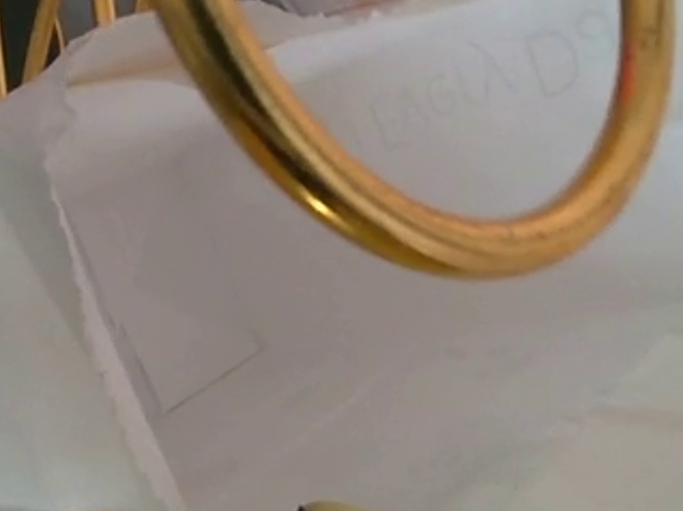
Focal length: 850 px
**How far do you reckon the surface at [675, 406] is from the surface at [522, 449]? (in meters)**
0.036 metres

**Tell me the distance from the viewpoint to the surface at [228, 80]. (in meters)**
0.043 metres

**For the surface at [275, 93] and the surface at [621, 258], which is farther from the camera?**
The surface at [621, 258]

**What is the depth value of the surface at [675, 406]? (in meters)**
0.214 metres

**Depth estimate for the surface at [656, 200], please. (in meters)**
0.238 metres

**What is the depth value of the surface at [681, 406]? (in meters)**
0.213 metres

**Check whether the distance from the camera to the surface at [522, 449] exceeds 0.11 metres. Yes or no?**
Yes

